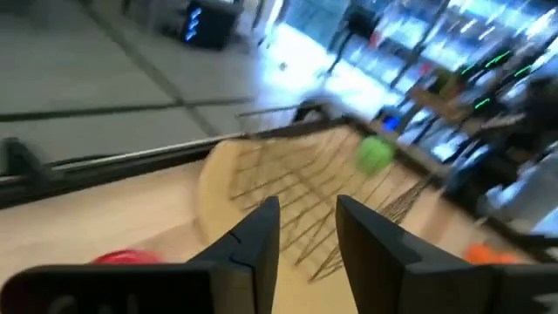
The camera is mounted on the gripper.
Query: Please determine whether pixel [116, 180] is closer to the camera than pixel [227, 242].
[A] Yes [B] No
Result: [B] No
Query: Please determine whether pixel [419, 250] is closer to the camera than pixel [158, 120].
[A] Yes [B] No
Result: [A] Yes
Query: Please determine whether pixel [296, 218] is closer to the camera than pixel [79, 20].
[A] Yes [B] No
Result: [A] Yes
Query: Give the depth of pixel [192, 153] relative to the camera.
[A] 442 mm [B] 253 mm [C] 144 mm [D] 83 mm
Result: [A] 442 mm
